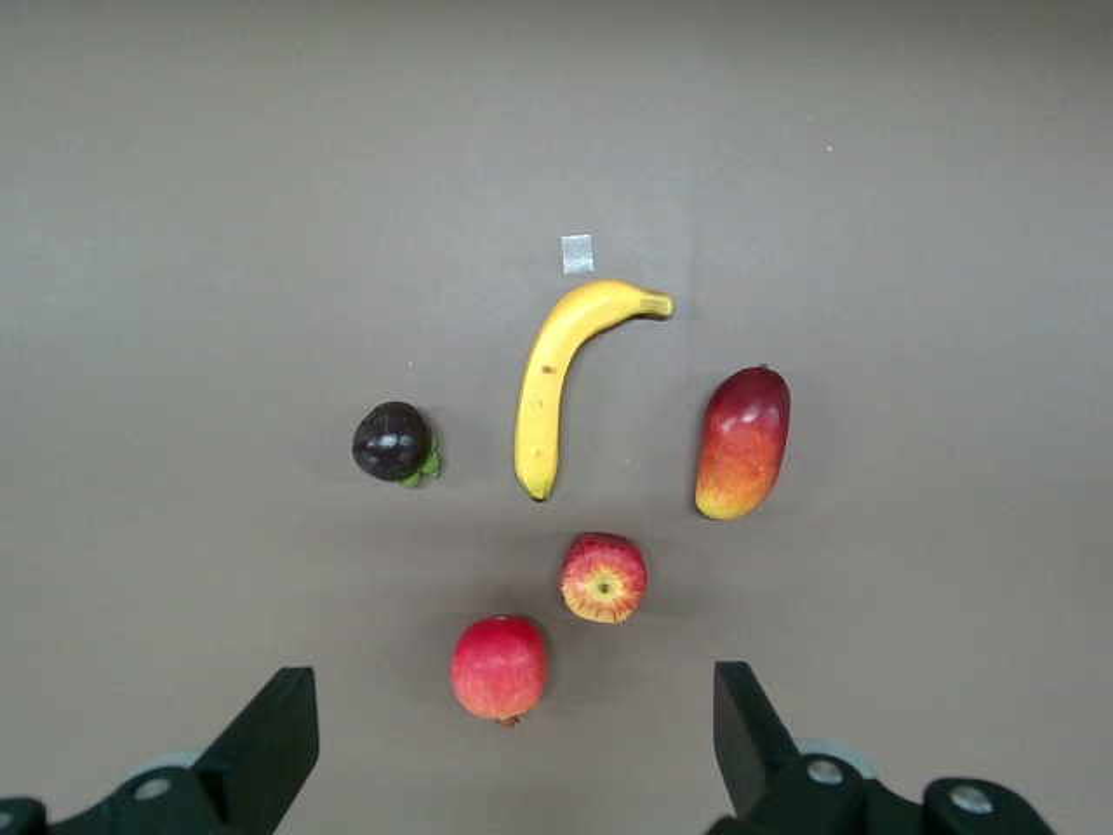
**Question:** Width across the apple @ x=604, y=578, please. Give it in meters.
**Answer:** Just about 0.062 meters.

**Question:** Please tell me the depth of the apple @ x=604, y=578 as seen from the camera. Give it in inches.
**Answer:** About 19.8 inches from the camera.

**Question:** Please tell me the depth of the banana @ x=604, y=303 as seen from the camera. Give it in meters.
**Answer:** Around 0.515 meters.

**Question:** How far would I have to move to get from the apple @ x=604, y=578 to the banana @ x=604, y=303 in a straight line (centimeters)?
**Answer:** About 20.7 centimeters apart.

